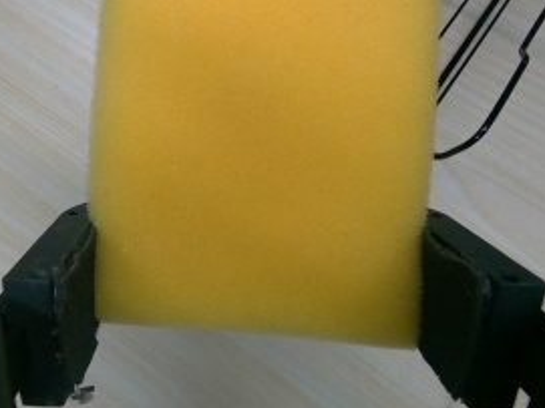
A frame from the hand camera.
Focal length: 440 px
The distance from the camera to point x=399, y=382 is 220 millimeters.
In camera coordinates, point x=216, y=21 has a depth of 81 millimeters.
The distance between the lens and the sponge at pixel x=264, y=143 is 83 millimeters.
